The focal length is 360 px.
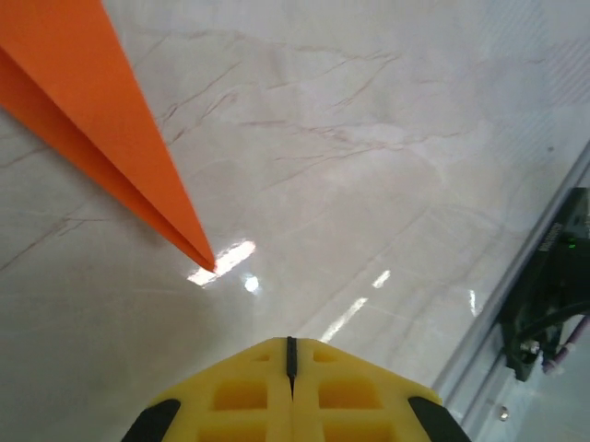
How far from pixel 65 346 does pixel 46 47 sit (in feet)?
0.200

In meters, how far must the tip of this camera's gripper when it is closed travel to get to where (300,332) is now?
0.032

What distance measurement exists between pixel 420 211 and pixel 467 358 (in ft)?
0.368

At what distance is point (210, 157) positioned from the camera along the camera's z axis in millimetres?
97

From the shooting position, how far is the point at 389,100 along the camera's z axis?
14.6 cm

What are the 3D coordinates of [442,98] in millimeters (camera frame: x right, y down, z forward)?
(73, -59, 173)

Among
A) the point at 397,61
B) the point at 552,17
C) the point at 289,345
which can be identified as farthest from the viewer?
the point at 552,17

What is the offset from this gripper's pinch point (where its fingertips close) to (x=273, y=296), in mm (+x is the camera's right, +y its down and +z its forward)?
(-6, -11, 23)

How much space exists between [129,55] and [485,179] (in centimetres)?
20.1

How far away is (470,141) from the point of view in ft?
0.645

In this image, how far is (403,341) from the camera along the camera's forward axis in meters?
0.169

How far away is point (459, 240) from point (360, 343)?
91 millimetres

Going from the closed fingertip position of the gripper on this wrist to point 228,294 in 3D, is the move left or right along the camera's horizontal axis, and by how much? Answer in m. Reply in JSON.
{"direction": "left", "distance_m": 0.019}

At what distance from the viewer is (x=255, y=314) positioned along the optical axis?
11.1 cm

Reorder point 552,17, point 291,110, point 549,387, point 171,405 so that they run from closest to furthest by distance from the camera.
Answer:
1. point 171,405
2. point 291,110
3. point 552,17
4. point 549,387

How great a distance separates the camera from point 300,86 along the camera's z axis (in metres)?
0.116

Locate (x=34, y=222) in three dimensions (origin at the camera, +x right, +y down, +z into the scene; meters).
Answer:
(-0.052, 0.000, 0.073)

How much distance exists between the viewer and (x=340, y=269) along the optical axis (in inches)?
5.33

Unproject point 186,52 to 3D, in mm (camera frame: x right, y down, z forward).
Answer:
(-26, -43, 90)

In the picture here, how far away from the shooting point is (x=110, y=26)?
73 mm

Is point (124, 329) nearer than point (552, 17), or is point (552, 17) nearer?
point (124, 329)

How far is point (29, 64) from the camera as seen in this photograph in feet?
0.212

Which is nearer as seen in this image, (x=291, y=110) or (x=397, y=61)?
(x=291, y=110)

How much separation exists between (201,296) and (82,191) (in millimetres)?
40

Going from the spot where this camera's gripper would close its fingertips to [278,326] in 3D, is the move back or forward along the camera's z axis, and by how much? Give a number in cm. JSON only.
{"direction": "forward", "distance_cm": 2.5}

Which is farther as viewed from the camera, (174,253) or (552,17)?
(552,17)
